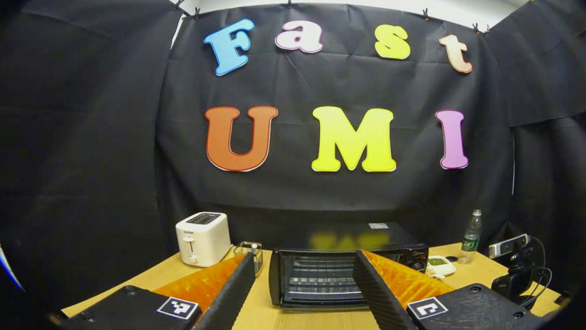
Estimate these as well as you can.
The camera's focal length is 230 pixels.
The straight-line distance between the oven at 328,269 and the white toaster at 203,239 is 349 mm.
The straight-line distance between the spot at pixel 387,119 and the spot at pixel 326,163 is 317 mm.
The straight-line distance between the spot at pixel 456,61 and the spot at pixel 448,159 is 554 mm.
The straight-line distance between the spot at pixel 234,201 and the spot at pixel 342,200 is 402 mm.
Measured from the camera, the oven at 328,269 is 528 mm away.
From the lens, the white toaster at 203,239 is about 551 mm away.
